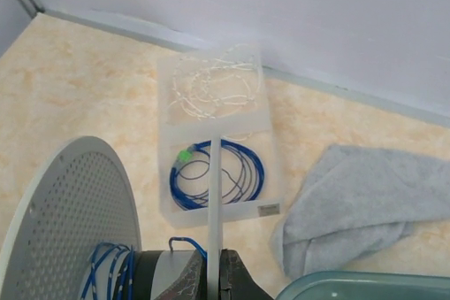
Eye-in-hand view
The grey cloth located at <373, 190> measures 15.5 cm across.
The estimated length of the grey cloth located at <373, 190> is 27.0 cm.
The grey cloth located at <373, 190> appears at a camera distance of 51.0 cm.
